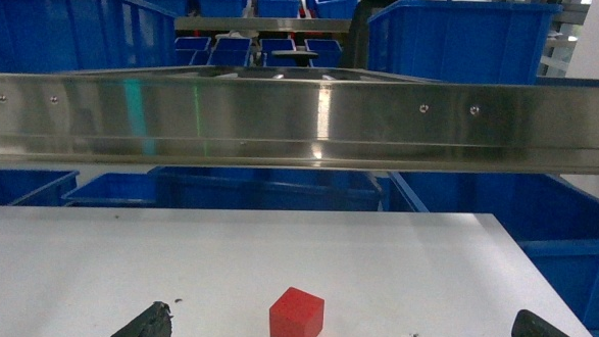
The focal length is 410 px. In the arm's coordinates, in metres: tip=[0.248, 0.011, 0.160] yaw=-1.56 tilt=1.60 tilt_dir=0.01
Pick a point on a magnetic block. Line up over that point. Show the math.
Magnetic block: at (297, 320)
Going straight down, the gripper lands: below the image
Error right in the image ≈ -0.013 m
Error up in the image ≈ 0.176 m
Image right, in the arm's axes = (cos(yaw), sin(yaw)) = (cos(-1.56), sin(-1.56)) = (0.011, -1.000)
Image up, in the arm's axes = (-sin(yaw), cos(yaw)) = (1.000, 0.011)
Move = error right · image right + error up · image up = -0.013 · (0.011, -1.000) + 0.176 · (1.000, 0.011) = (0.176, 0.015) m
Goal = tip + move = (0.248, 0.011) + (0.176, 0.015) = (0.424, 0.026) m
Length of the move = √(0.176² + 0.015²) = 0.177 m
Already lined up (within 0.02 m)? 0.177 ≥ 0.02, so no
